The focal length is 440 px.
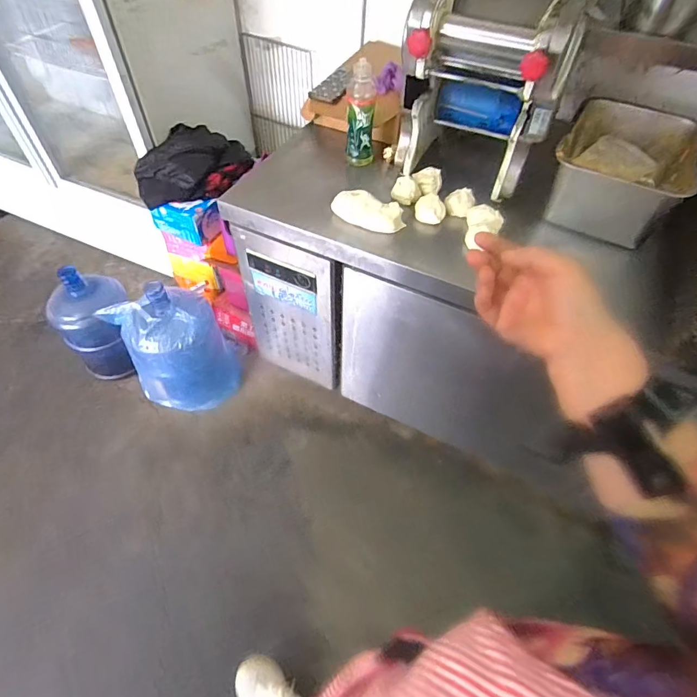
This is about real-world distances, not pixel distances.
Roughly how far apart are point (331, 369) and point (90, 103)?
1942 mm

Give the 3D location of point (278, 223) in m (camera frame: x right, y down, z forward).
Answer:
(-0.155, -0.278, 0.960)

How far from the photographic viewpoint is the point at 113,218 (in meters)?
2.076

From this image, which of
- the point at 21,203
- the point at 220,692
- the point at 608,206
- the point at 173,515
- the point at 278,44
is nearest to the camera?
the point at 608,206

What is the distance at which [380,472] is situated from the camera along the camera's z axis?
144.3 cm

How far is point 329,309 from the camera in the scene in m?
1.118

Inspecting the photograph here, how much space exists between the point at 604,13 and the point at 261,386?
1.469 m

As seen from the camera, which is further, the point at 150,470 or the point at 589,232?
the point at 150,470

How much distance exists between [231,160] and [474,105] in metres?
0.800

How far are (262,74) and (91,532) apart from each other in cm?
164.2

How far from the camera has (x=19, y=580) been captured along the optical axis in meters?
1.240

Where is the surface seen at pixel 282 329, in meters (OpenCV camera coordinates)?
(-0.198, -0.058, 1.303)

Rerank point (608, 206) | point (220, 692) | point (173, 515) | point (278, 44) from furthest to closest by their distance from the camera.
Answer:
1. point (278, 44)
2. point (173, 515)
3. point (220, 692)
4. point (608, 206)

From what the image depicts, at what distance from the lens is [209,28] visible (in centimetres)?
145.1

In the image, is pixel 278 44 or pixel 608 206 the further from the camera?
pixel 278 44

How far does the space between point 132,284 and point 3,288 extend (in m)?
0.525

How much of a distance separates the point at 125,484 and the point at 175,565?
0.309 m

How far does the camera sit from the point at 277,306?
1.231 m

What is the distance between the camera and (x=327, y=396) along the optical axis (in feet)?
5.358

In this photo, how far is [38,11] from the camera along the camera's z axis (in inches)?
74.94

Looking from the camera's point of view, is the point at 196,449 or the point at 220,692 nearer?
the point at 220,692

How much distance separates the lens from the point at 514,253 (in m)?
0.375

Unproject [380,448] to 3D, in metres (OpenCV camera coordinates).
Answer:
(0.110, 0.338, 1.482)
